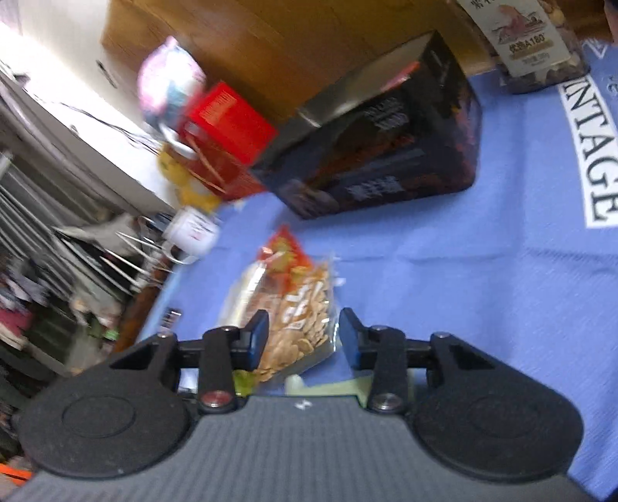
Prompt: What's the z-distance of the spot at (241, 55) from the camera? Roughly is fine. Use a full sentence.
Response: The range from the camera to the spot at (241, 55) is 40 cm.

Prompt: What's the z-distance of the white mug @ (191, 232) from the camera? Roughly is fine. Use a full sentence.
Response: The range from the camera to the white mug @ (191, 232) is 55 cm.

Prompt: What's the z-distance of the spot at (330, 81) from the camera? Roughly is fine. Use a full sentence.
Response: The range from the camera to the spot at (330, 81) is 39 cm.

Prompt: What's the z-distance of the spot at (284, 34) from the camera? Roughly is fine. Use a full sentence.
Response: The range from the camera to the spot at (284, 34) is 33 cm.

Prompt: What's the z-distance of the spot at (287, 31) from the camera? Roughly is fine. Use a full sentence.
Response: The range from the camera to the spot at (287, 31) is 33 cm.

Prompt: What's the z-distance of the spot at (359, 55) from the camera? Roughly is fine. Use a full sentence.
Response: The range from the camera to the spot at (359, 55) is 32 cm.

